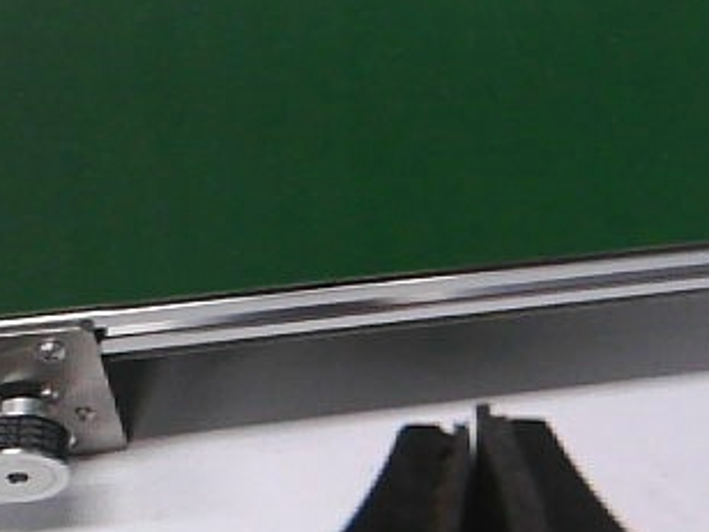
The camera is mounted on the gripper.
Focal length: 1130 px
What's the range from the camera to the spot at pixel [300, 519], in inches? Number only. 14.1
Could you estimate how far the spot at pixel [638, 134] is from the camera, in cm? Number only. 35.8
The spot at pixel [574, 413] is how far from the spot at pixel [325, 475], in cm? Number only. 8.6
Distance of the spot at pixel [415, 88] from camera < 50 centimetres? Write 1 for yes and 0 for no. 1
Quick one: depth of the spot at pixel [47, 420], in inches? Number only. 13.2
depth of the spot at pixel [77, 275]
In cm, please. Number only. 33.1
